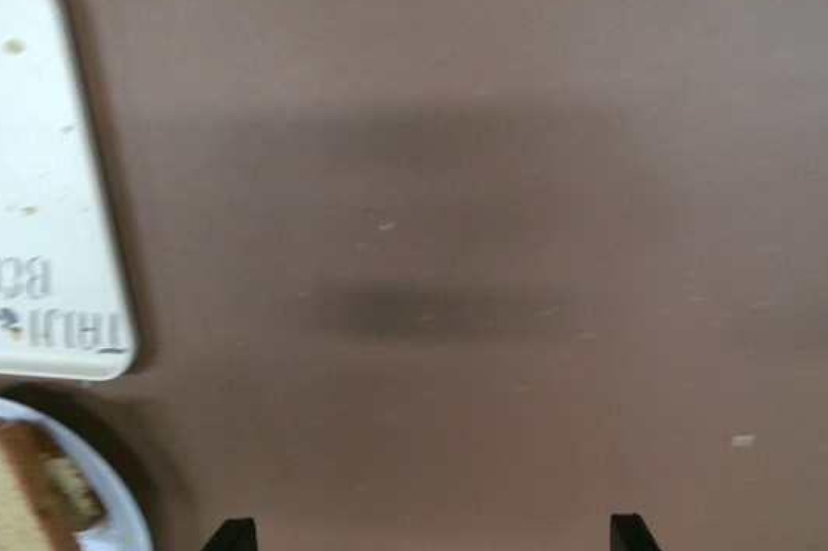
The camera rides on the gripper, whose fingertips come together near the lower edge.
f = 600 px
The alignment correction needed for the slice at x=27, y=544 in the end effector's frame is 284 millimetres to the left and 123 millimetres down.
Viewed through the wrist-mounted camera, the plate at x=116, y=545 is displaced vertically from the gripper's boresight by 151 millimetres down.
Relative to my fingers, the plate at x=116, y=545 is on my left.
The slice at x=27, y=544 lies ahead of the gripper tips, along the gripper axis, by 218 millimetres.
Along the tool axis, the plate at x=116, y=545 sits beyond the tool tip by 268 millimetres.
